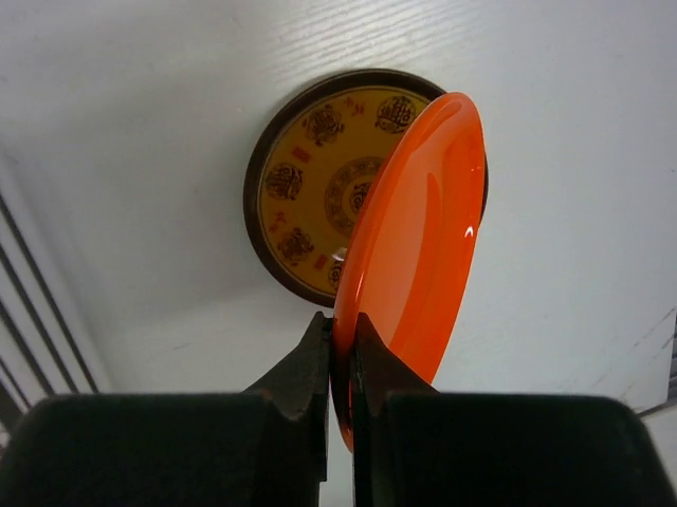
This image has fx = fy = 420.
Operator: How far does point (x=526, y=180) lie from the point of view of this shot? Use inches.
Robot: Looking through the camera, point (x=526, y=180) is about 11.1 in away.
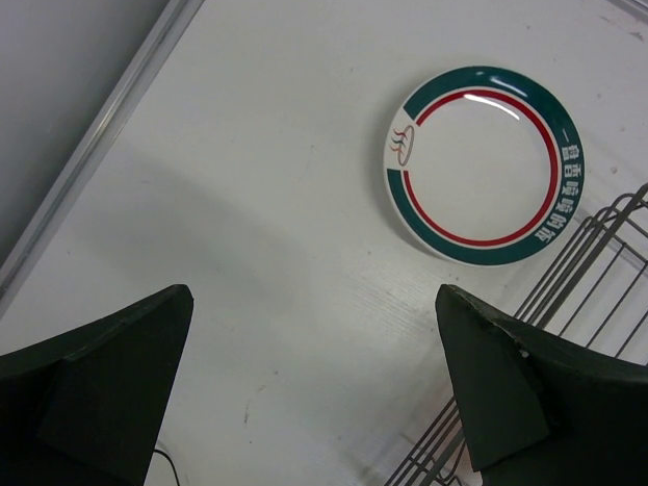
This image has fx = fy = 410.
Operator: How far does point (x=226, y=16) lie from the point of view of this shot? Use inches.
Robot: Looking through the camera, point (x=226, y=16) is about 16.8 in away.
